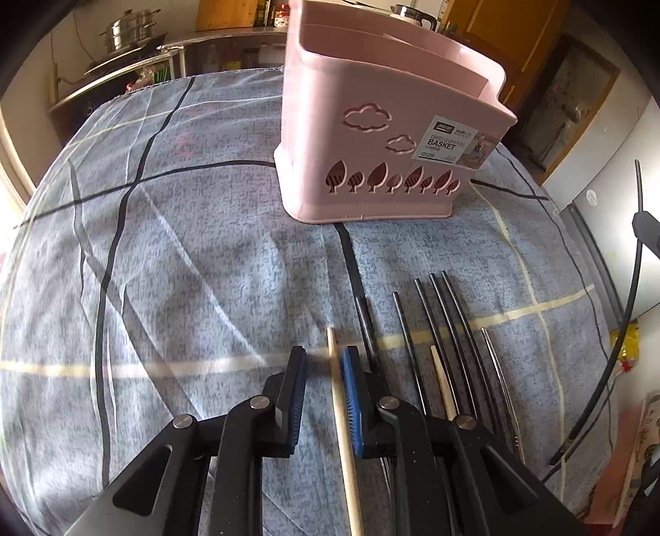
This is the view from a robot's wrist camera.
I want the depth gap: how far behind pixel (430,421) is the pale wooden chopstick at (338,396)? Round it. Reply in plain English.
5 cm behind.

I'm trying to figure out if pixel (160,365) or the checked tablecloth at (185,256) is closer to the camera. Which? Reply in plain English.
Pixel (160,365) sits closer.

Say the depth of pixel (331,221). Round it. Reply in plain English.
The depth is 17 cm.

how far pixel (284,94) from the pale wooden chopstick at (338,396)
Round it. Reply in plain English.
The distance is about 20 cm.

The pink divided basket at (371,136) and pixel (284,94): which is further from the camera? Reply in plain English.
It's pixel (284,94).

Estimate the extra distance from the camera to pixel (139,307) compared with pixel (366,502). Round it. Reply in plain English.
by 2 cm

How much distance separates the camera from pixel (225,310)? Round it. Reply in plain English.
13 cm.

